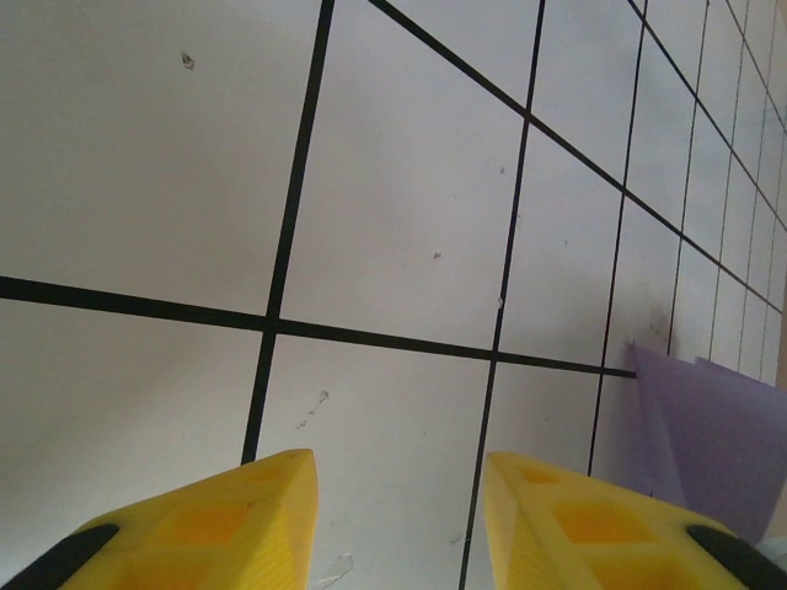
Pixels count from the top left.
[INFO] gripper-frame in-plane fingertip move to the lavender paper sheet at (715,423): 19.1 cm to the right and 12.3 cm down
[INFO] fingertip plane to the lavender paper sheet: 15.7 cm
